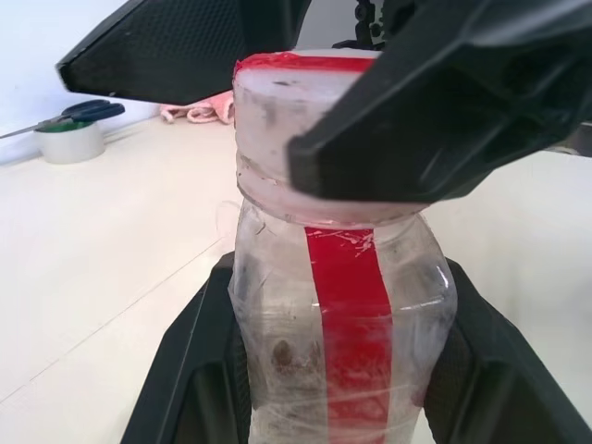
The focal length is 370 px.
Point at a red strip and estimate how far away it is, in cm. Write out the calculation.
Location: (356, 312)
Endpoints: (323, 338), (391, 330)
Span in pixels = sqrt((391 - 323)^2 + (338 - 330)^2) = 68 px
Real span: about 1.1 cm
Distance from the camera = focal length * real span / span in pixels = 370 * 1.1 / 68 = 6.0 cm
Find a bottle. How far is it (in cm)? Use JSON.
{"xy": [344, 293], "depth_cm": 5.9}
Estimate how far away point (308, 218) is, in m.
0.060
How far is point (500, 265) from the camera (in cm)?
31.3
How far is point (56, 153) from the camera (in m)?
0.517
